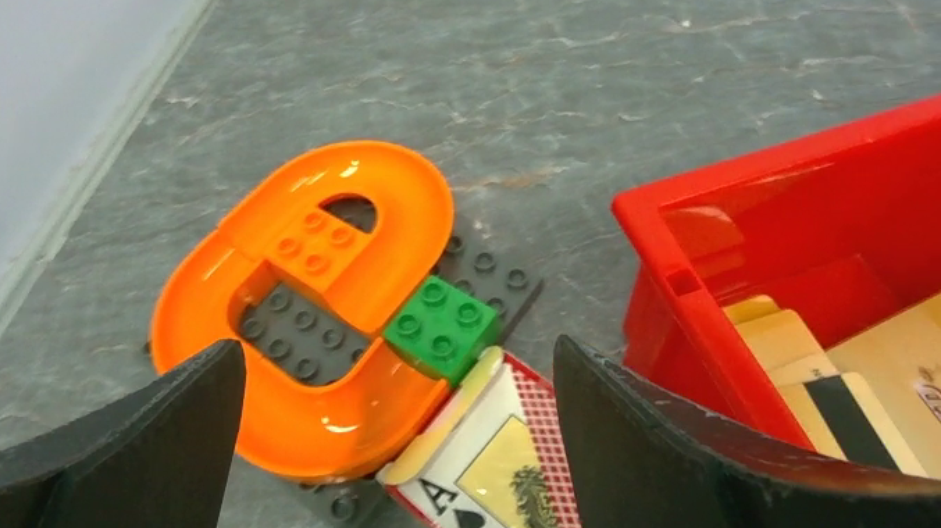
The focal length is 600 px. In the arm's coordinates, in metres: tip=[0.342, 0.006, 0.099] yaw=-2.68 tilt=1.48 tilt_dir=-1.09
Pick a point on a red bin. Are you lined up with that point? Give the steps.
Red bin: pixel (831, 221)
Going straight down, the gripper lands at: (433, 442)
Error right in the picture ≈ 0.142 m
Error up in the picture ≈ 0.061 m
Picture right, in the arm's axes = (cos(yaw), sin(yaw)) = (cos(-2.68), sin(-2.68)) = (-0.895, -0.445)
Picture up, in the arm's axes = (-sin(yaw), cos(yaw)) = (0.445, -0.895)
Move = error right * picture right + error up * picture up = 0.142 * (-0.895, -0.445) + 0.061 * (0.445, -0.895) = (-0.100, -0.118) m
New position = tip + move = (0.342, 0.006) + (-0.100, -0.118) = (0.242, -0.112) m
Distance to move = sqrt((-0.100)^2 + (-0.118)^2) = 0.155 m
Lined up (within 0.02 m)? 0.155 >= 0.02, so no
